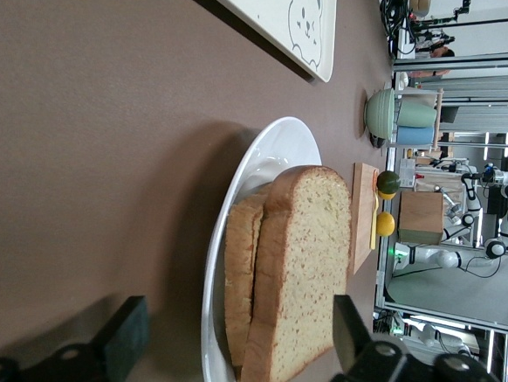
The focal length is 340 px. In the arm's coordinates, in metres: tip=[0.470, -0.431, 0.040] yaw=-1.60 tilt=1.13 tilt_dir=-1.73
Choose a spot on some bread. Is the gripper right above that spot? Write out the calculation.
Bread: pixel (305, 237)
Spot straight below the gripper: (164, 283)
Gap right in the picture ≈ 0.072 m
Gap up in the picture ≈ 0.009 m
Picture right, in the arm's axes = (cos(yaw), sin(yaw)) = (cos(-1.60), sin(-1.60)) = (-0.029, -1.000)
Picture up, in the arm's axes = (-sin(yaw), cos(yaw)) = (1.000, -0.029)
Move = gap right × picture right + gap up × picture up = 0.072 × (-0.029, -1.000) + 0.009 × (1.000, -0.029) = (0.007, -0.072) m
Goal = tip + move = (0.470, -0.431) + (0.007, -0.072) = (0.477, -0.503) m
Length of the move = √(0.007² + (-0.072)²) = 0.072 m
Lined up (within 0.02 m)? 0.072 ≥ 0.02, so no
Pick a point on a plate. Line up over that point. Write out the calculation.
Plate: pixel (285, 145)
Spot straight below the gripper: (164, 283)
Gap right in the picture ≈ 0.127 m
Gap up in the picture ≈ 0.062 m
Picture right, in the arm's axes = (cos(yaw), sin(yaw)) = (cos(-1.60), sin(-1.60)) = (-0.029, -1.000)
Picture up, in the arm's axes = (-sin(yaw), cos(yaw)) = (1.000, -0.029)
Move = gap right × picture right + gap up × picture up = 0.127 × (-0.029, -1.000) + 0.062 × (1.000, -0.029) = (0.058, -0.129) m
Goal = tip + move = (0.470, -0.431) + (0.058, -0.129) = (0.528, -0.560) m
Length of the move = √(0.058² + (-0.129)²) = 0.141 m
Lined up before moving (within 0.02 m)? 0.141 ≥ 0.02, so no
